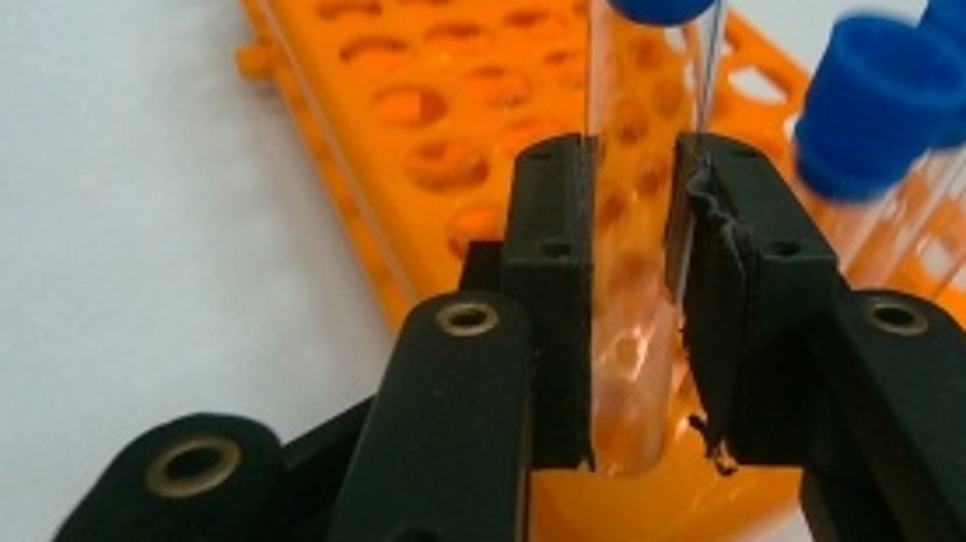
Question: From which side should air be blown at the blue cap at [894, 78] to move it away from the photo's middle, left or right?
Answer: Left

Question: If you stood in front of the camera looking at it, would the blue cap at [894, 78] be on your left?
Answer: Yes

